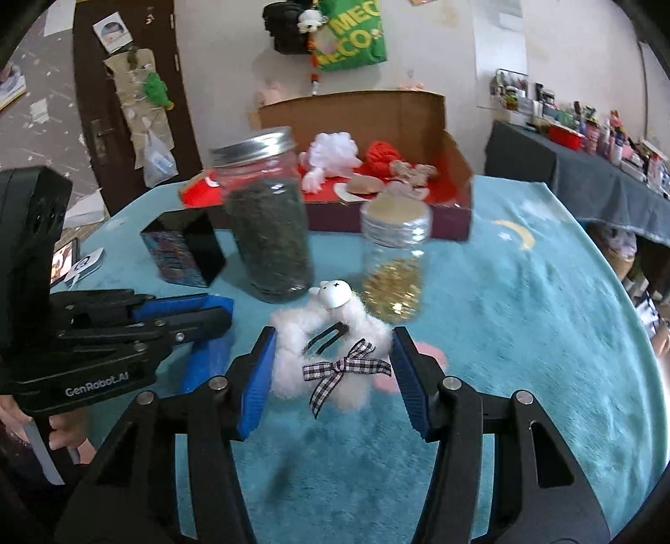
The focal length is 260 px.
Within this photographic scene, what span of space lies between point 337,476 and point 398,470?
3.1 centimetres

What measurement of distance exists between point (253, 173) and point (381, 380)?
14.6cm

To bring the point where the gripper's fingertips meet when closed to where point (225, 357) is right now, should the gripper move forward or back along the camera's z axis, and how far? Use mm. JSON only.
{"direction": "forward", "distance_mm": 31}

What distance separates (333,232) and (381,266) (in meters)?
0.136

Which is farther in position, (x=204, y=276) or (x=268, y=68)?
(x=268, y=68)

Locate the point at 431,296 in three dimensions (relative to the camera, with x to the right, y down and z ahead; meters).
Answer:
(0.078, 0.023, 0.192)

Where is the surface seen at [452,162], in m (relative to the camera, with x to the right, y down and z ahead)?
(0.157, -0.138, 0.295)

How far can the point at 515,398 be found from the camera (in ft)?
0.200

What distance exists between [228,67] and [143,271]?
1525 millimetres

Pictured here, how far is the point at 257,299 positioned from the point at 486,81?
1392mm

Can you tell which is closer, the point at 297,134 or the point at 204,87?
the point at 297,134

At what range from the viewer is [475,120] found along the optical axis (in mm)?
997

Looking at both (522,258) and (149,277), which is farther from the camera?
(149,277)

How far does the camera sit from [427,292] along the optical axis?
0.196 meters

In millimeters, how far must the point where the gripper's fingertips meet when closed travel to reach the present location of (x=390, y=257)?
55

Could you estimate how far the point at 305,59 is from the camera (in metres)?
1.023

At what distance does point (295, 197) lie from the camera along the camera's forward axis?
171 mm

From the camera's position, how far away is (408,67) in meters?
0.935

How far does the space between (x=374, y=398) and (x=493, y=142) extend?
4.327 ft

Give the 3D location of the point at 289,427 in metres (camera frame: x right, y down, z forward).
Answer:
(-0.024, 0.090, 0.125)

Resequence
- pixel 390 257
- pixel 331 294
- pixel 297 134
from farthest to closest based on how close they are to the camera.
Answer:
pixel 297 134 → pixel 390 257 → pixel 331 294

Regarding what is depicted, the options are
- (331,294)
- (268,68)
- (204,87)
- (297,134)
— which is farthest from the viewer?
(204,87)

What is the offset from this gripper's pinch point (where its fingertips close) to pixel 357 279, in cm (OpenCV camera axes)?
(2.0, -2.6, 8.8)

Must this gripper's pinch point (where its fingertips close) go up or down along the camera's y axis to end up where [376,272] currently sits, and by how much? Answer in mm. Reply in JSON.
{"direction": "up", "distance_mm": 33}

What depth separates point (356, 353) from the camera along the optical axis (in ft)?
0.335

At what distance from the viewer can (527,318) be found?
6.15 inches

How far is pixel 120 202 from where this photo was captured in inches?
39.91
